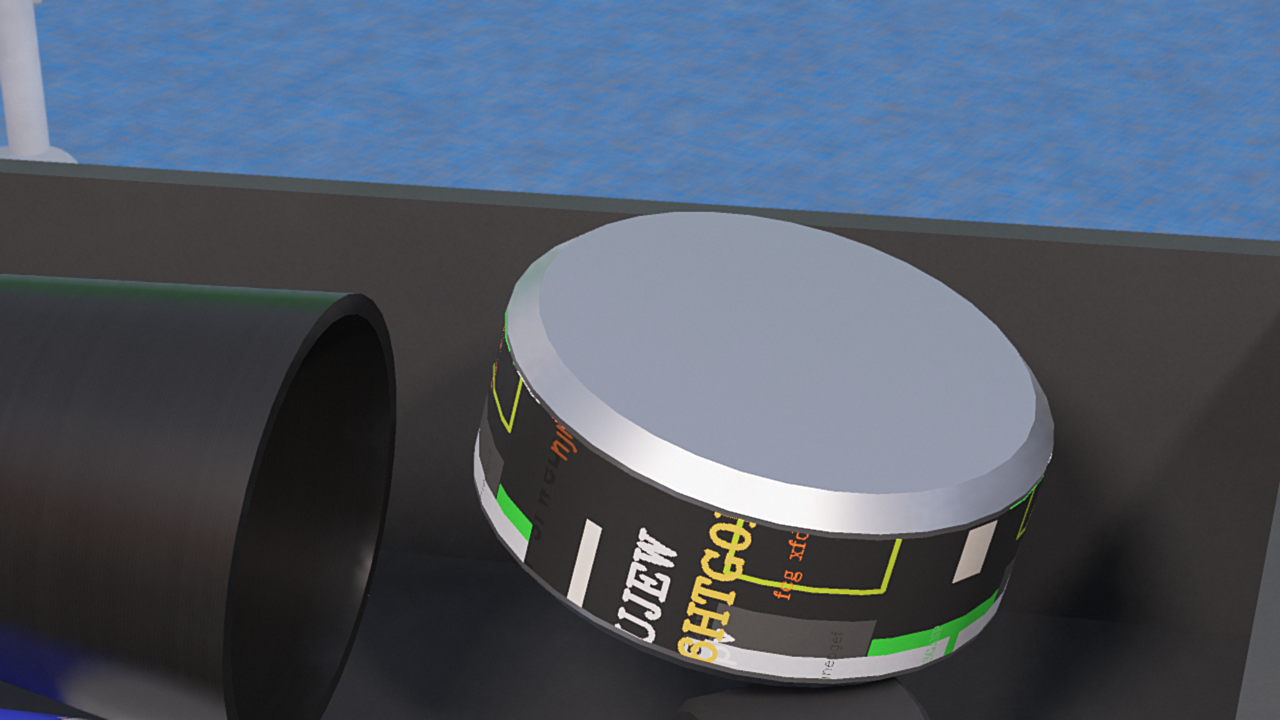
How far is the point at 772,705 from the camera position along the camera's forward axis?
0.442 metres

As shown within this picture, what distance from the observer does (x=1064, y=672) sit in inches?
20.63

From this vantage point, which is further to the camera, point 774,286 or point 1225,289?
point 1225,289

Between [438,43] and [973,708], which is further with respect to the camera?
[438,43]

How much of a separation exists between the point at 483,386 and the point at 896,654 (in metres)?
0.139

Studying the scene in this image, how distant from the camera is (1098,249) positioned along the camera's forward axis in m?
0.513

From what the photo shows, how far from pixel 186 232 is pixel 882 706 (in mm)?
184

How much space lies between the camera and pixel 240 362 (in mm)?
406

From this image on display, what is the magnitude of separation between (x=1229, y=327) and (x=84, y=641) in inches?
8.19

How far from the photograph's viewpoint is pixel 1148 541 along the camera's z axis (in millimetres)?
532

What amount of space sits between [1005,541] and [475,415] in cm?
14.3

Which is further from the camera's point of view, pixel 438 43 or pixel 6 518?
pixel 438 43

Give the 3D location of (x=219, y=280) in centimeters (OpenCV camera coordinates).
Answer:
(-7.8, -1.5, 56.2)

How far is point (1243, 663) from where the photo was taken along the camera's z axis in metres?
0.525

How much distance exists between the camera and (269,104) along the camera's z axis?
3.666 metres

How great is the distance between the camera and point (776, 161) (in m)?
3.416

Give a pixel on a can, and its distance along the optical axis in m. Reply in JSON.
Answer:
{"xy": [760, 448], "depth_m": 0.429}

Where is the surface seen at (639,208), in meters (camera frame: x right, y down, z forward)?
(0.000, -0.027, 0.536)
